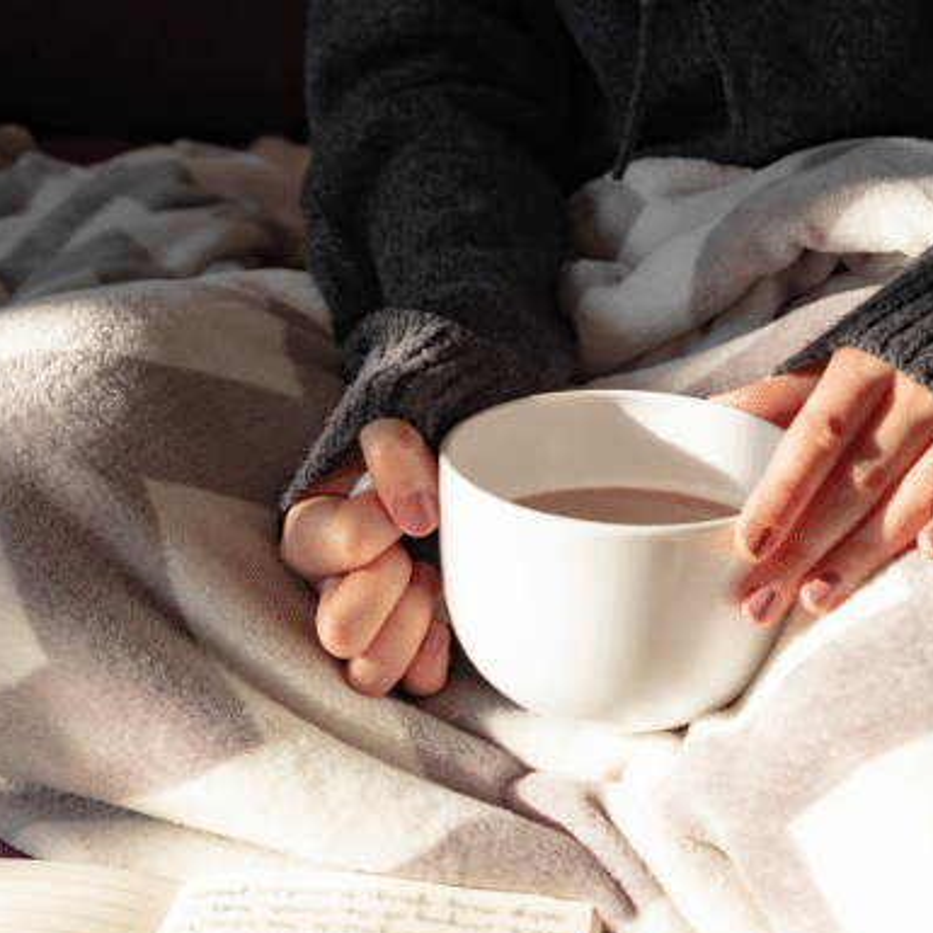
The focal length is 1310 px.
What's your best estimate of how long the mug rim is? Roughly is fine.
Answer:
11 centimetres.
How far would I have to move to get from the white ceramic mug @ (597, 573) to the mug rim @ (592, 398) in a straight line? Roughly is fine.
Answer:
10 centimetres.
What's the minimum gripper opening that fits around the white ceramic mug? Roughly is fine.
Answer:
11 centimetres.
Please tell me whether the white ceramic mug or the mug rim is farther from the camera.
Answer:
The mug rim.
